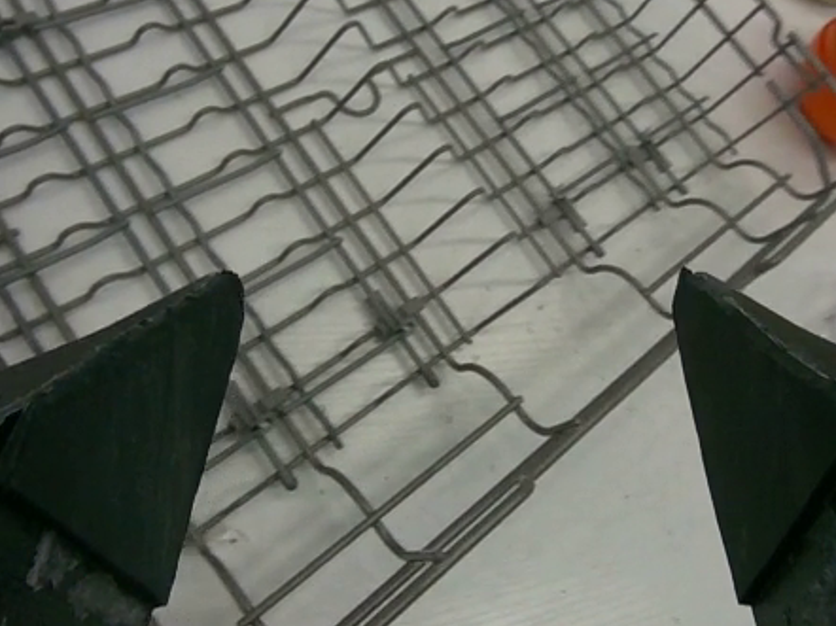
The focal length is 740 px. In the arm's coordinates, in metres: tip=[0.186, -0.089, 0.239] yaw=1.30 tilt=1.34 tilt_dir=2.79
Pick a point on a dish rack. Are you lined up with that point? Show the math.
Dish rack: at (377, 42)
Going straight down, the gripper lands at: (298, 474)
Offset right in the picture ≈ 0.017 m
Offset up in the picture ≈ 0.251 m
Picture right, in the arm's axes = (cos(yaw), sin(yaw)) = (cos(1.30), sin(1.30)) = (0.267, 0.964)
Picture up, in the arm's axes = (-sin(yaw), cos(yaw)) = (-0.964, 0.267)
Move = offset right × picture right + offset up × picture up = 0.017 × (0.267, 0.964) + 0.251 × (-0.964, 0.267) = (-0.237, 0.083) m
Target = tip + move = (0.186, -0.089) + (-0.237, 0.083) = (-0.051, -0.006) m
Length of the move = √((-0.237)² + 0.083²) = 0.251 m
Lined up (within 0.02 m)? 0.251 ≥ 0.02, so no
